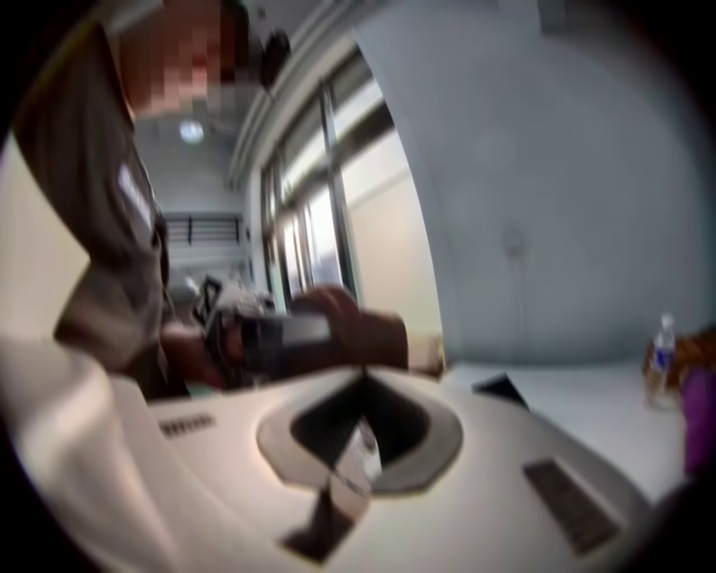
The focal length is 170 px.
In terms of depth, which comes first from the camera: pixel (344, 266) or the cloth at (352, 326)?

cloth at (352, 326)

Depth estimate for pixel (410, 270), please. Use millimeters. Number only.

1211

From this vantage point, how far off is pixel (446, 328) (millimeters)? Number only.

746

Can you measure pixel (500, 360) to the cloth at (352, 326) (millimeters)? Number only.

827

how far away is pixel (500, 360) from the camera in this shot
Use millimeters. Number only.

588

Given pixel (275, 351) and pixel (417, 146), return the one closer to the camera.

pixel (275, 351)

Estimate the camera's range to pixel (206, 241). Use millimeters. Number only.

3137

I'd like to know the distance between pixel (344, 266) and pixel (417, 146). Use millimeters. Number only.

1152

